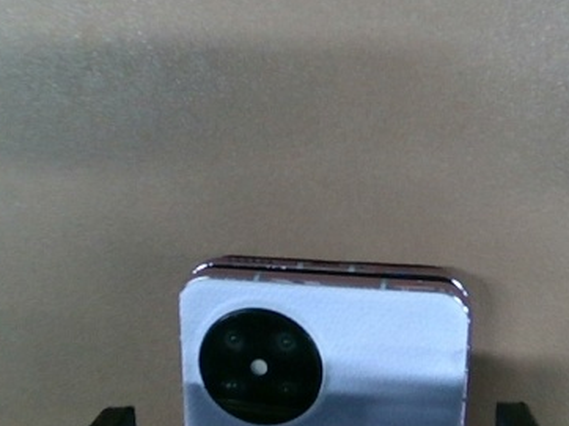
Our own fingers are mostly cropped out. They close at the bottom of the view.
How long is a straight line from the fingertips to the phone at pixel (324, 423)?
13 mm
